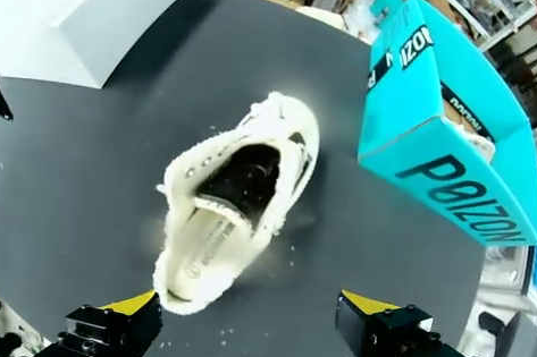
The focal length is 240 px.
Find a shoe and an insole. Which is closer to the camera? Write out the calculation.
Shoe: at (231, 189), depth ≈ 19.9 cm
Insole: at (210, 244), depth ≈ 24.2 cm
Compare the depths: 19.9 < 24.2
Closer to the camera: shoe
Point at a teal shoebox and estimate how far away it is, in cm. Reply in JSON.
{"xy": [429, 76], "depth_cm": 16.0}
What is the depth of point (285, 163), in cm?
20.2
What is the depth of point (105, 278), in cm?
24.5
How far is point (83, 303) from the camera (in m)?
0.236
